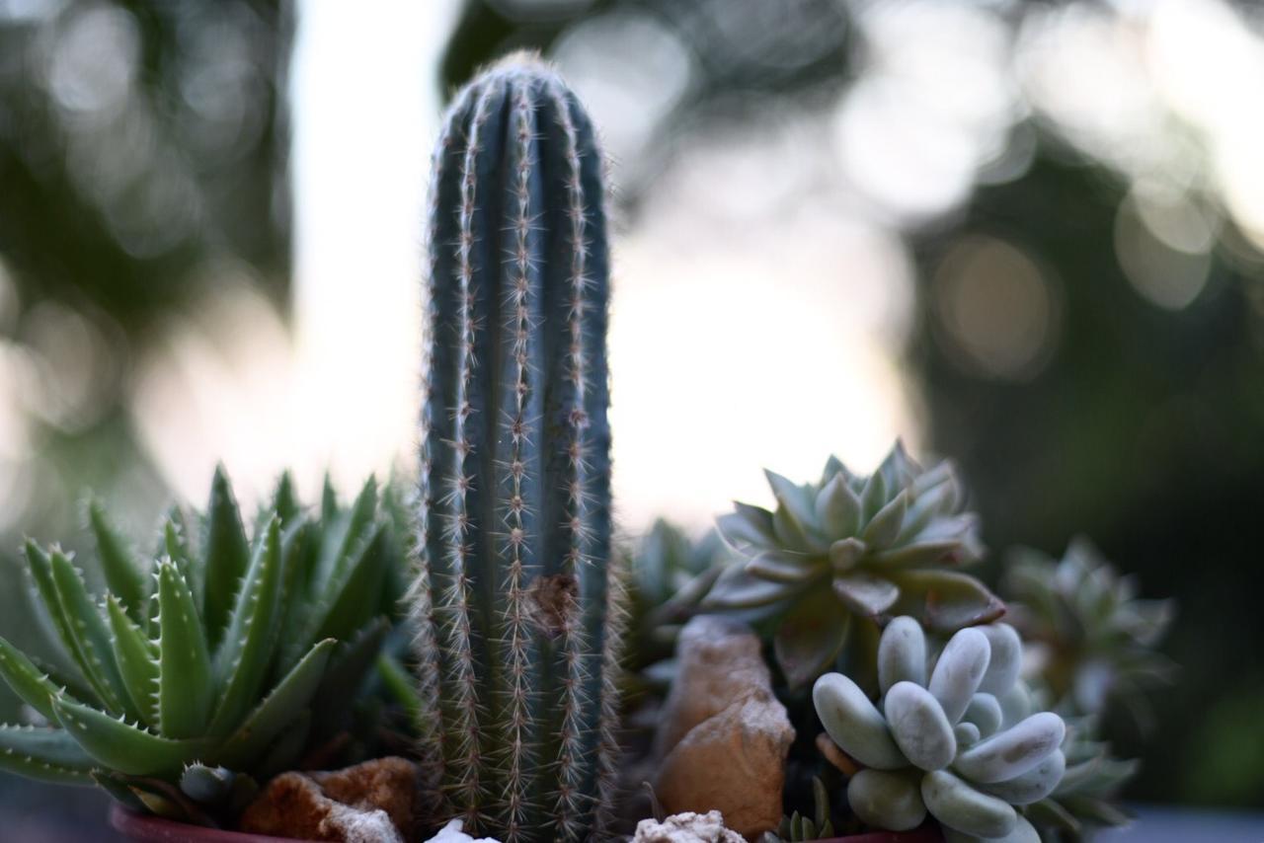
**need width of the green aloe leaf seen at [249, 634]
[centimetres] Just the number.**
1.1

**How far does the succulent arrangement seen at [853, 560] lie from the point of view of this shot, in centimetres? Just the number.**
37.5

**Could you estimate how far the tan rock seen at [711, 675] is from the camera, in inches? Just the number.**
15.1

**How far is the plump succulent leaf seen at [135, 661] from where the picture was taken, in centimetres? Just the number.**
35.1

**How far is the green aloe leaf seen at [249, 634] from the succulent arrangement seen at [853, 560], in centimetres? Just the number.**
14.1

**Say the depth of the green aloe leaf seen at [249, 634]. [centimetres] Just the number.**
35.6

